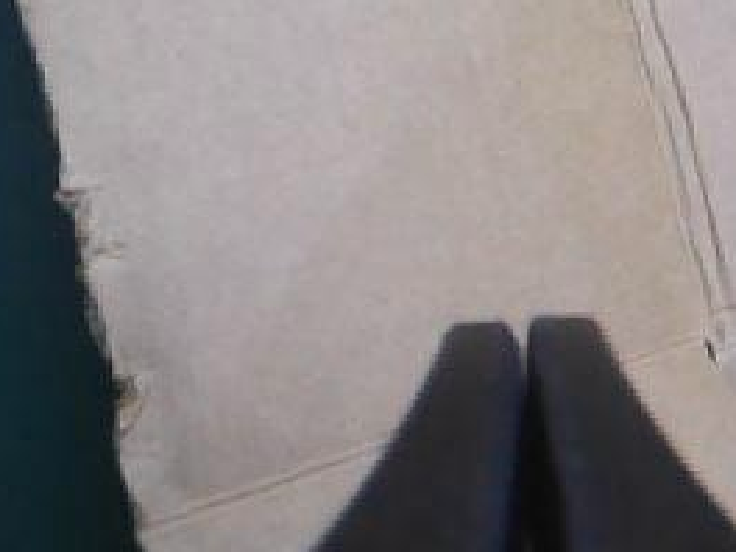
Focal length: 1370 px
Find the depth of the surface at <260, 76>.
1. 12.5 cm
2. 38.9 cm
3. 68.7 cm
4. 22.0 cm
4. 22.0 cm
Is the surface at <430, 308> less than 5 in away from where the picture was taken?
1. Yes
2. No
2. No
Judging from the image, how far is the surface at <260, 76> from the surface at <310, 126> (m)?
0.011 m
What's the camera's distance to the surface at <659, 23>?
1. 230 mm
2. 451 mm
1. 230 mm
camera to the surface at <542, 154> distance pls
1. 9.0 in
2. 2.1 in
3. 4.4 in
1. 9.0 in
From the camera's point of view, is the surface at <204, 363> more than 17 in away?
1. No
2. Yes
1. No
